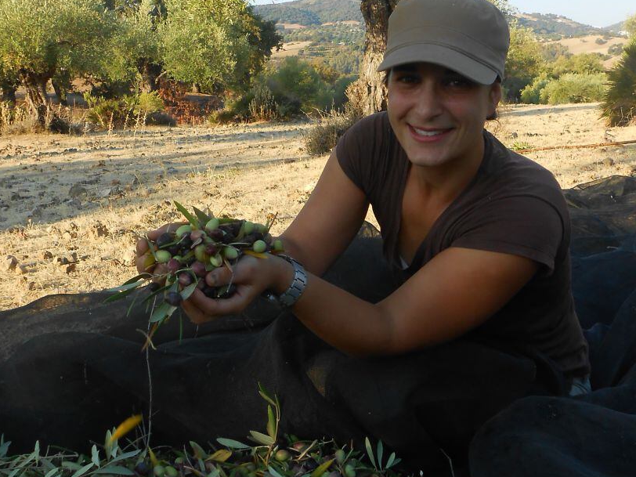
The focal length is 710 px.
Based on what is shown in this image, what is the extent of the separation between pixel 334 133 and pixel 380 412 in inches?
331

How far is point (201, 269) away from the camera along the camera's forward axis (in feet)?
5.61

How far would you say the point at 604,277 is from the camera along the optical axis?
336cm

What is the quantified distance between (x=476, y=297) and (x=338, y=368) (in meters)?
0.43

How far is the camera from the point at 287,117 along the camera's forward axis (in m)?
18.7

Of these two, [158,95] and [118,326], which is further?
[158,95]

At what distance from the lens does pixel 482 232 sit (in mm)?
1938

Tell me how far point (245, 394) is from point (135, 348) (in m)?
0.39

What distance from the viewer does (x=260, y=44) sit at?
2807 centimetres

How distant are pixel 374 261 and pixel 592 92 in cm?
2489

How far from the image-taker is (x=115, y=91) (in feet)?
74.6

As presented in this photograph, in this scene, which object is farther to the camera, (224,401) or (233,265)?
(224,401)

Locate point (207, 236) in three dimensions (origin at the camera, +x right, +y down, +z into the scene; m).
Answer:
(-0.28, 0.00, 1.79)

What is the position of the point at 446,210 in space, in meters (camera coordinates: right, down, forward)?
(0.38, -0.08, 2.10)

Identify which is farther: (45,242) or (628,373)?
(45,242)

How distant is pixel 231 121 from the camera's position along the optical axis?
18.2 meters

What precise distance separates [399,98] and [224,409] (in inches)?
41.4

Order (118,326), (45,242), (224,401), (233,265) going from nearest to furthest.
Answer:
(233,265)
(224,401)
(118,326)
(45,242)

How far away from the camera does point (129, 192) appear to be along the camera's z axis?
733cm

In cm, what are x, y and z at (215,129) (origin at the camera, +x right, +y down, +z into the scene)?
(-230, -243, 1589)

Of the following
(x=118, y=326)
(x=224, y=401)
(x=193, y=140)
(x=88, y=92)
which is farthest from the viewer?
(x=88, y=92)

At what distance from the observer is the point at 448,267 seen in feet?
6.31

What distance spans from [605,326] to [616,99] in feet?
32.3
